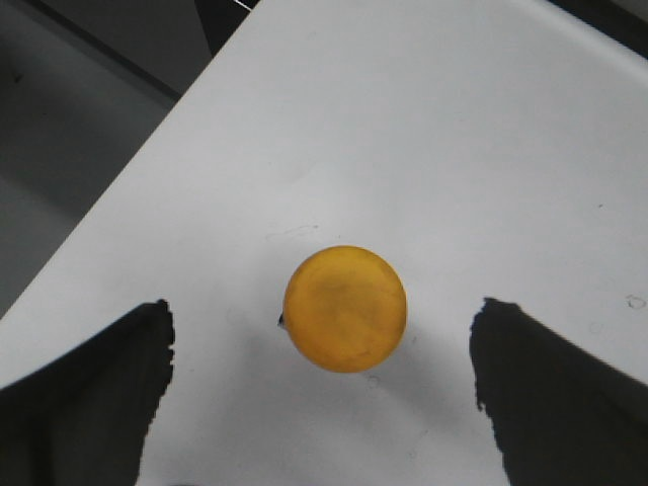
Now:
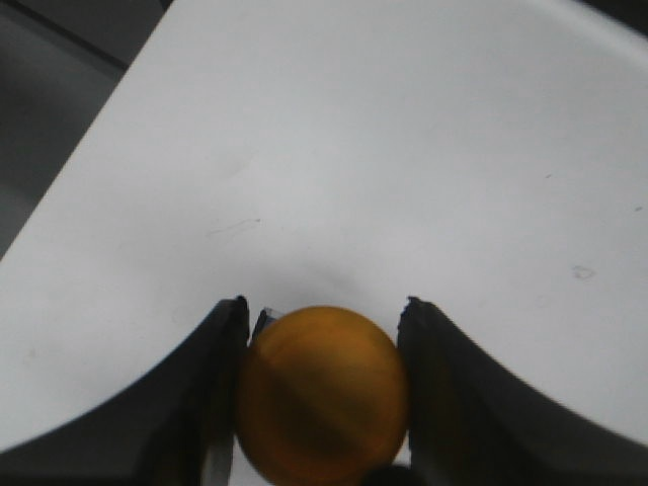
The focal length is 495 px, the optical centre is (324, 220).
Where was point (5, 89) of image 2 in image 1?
[27, 90]
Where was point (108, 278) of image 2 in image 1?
[165, 273]
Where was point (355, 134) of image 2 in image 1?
[416, 149]
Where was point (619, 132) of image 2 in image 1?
out of view
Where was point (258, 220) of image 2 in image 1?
[316, 226]
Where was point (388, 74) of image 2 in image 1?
[450, 94]
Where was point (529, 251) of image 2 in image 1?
[582, 277]
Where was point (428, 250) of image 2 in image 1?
[483, 269]
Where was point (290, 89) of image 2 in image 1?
[354, 102]
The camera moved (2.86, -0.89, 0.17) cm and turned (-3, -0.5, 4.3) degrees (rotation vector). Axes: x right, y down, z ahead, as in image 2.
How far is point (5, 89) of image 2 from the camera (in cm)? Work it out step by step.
In image 1: (27, 90)
Lens distortion: small
Without the rotation = (27, 90) rotated by (3, 0.5, -4.3) degrees = (19, 86)
Shift in x = 19 − 5 = 14 px
Pixels from centre = 19 − 324 = -305 px
Depth = (focal length × move right − pixels from centre × move ahead) / shift = (495 × 2.86 − (-305) × 0.17) / 14 = (1415.7 − (-51.85)) / 14 = 1467.55 / 14 = 104.8 cm
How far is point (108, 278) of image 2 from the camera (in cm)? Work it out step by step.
In image 1: (165, 273)
Lens distortion: small
Without the rotation = (165, 273) rotated by (3, 0.5, -4.3) degrees = (174, 258)
Shift in x = 174 − 108 = 66 px
Pixels from centre = 174 − 324 = -150 px
Depth = (focal length × move right − pixels from centre × move ahead) / shift = (495 × 2.86 − (-150) × 0.17) / 66 = (1415.7 − (-25.5)) / 66 = 1441.2 / 66 = 21.8 cm
